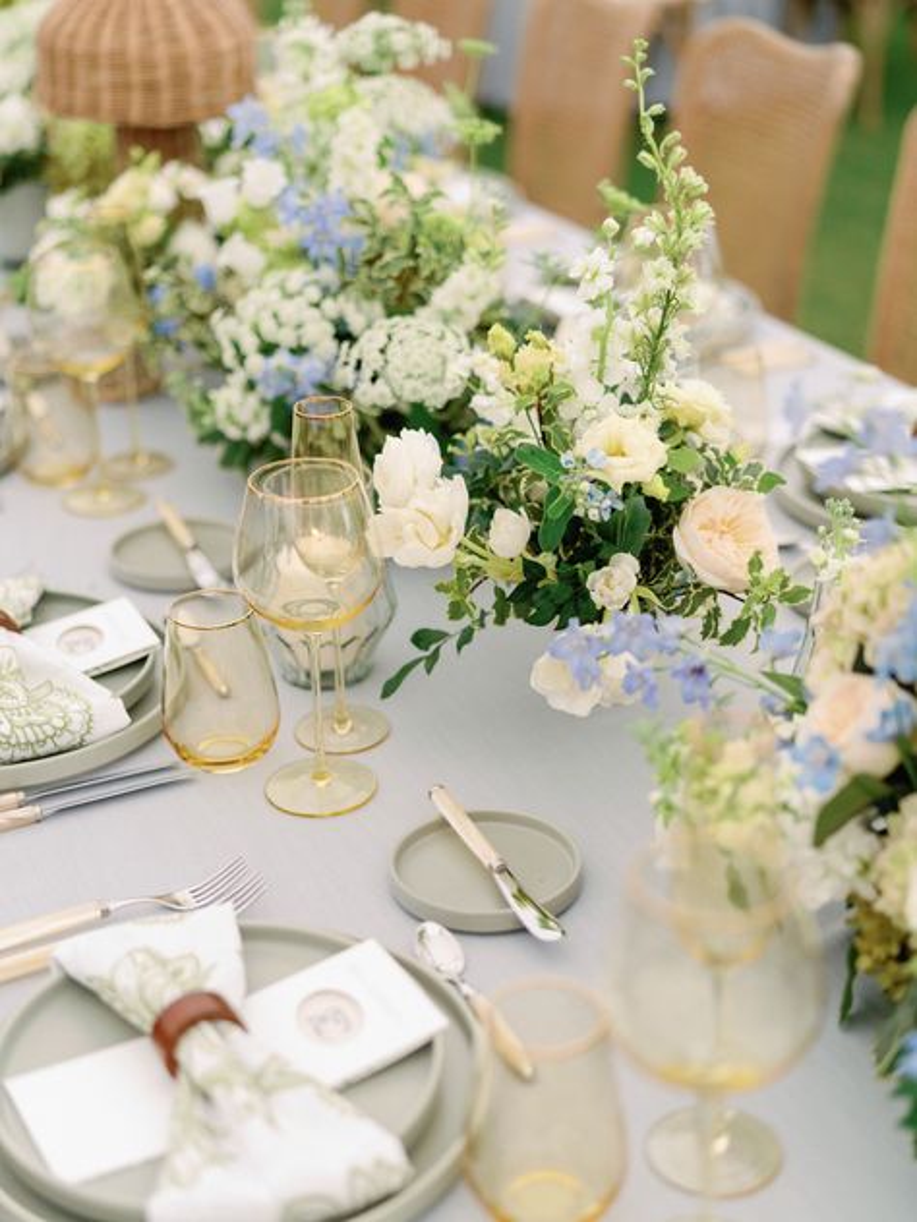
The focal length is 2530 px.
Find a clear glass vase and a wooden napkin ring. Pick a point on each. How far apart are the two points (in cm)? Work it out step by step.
Clear glass vase: at (351, 642), depth ~ 195.8 cm
Wooden napkin ring: at (188, 1019), depth ~ 151.0 cm
Difference across the image ~ 23.3 cm
Depth difference = 195.8 - 151.0 = 44.8 cm
Total distance = sqrt(difference across the image**2 + depth difference**2) = sqrt(23.3**2 + 44.8**2) = 50.5 cm
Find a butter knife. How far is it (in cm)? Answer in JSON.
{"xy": [498, 869], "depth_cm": 171.8}
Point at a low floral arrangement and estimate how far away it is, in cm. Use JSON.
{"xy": [596, 472], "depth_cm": 177.9}
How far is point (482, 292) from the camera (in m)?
2.14
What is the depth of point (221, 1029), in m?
1.52
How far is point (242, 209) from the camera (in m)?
2.35
